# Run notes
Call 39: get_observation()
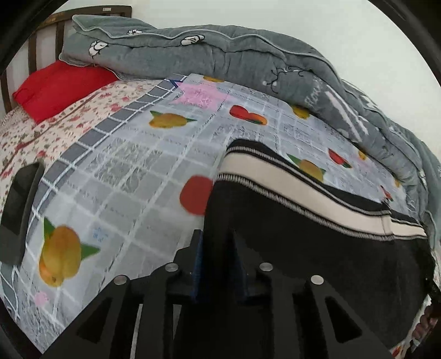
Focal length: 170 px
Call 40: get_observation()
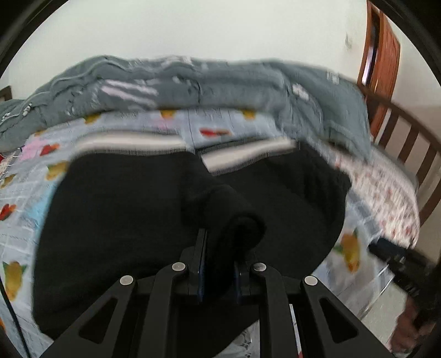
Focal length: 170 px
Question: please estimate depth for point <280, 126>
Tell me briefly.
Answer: The camera is 47.6 cm from point <280, 126>.

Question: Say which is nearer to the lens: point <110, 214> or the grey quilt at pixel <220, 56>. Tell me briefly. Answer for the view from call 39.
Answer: The nearer one is point <110, 214>.

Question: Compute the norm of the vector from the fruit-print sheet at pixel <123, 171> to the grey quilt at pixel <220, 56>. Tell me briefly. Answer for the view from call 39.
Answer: Around 41.7 cm.

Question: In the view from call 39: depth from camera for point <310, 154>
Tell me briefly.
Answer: Roughly 28.6 cm.

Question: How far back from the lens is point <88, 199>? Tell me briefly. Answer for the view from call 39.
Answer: Maybe 13.4 cm.

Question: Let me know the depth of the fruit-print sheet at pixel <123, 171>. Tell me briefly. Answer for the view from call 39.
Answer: Looks like 16.7 cm.

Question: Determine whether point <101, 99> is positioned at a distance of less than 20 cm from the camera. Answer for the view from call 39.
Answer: no

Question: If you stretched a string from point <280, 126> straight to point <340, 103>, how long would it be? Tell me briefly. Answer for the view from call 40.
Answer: Somewhere around 25.9 cm.

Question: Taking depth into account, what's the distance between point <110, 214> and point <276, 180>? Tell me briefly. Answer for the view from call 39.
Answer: I get 16.1 cm.

